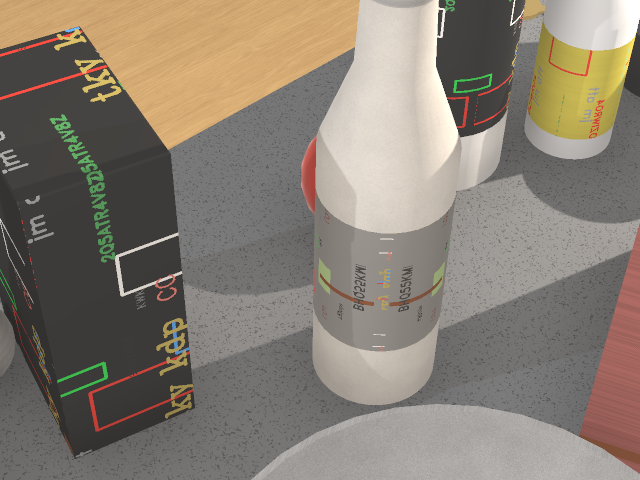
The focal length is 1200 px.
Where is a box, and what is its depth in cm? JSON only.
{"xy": [89, 244], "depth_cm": 46.5}
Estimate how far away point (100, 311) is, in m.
0.492
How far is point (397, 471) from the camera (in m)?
0.495
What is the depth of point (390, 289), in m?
0.514
